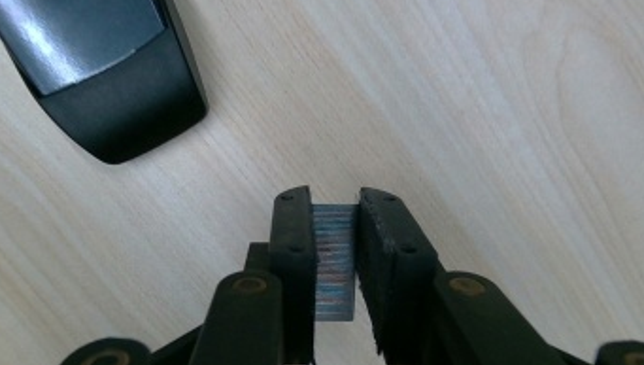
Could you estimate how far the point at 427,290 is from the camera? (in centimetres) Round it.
8 centimetres from the camera.
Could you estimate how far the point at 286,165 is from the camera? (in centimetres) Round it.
14 centimetres from the camera.
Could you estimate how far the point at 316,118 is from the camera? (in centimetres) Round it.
14 centimetres from the camera.
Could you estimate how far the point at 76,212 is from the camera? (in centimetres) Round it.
14 centimetres from the camera.
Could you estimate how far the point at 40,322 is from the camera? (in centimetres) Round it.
14 centimetres from the camera.
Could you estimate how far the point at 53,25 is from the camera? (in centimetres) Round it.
11 centimetres from the camera.
